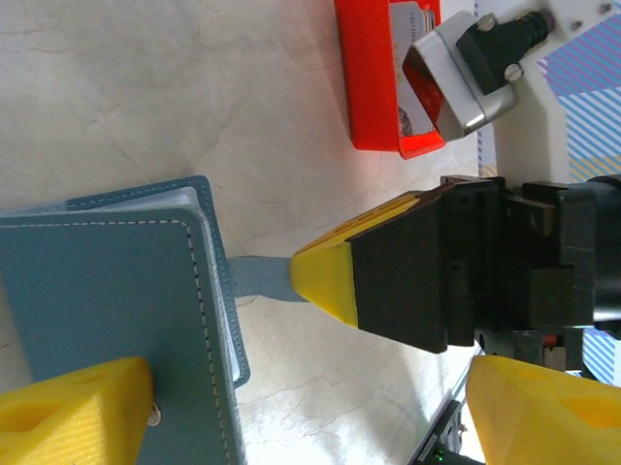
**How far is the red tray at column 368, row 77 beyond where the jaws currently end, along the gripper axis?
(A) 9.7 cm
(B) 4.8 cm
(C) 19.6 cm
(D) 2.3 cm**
C

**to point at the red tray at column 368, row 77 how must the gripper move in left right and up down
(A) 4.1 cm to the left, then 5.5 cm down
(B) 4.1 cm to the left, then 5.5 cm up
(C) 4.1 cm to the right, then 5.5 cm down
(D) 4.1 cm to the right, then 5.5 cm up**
D

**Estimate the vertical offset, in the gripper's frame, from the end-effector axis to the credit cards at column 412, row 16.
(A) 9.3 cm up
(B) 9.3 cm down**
A

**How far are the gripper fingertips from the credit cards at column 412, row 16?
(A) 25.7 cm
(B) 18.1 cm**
A

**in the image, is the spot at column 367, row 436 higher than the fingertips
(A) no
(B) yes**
A

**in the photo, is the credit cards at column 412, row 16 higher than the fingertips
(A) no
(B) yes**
B

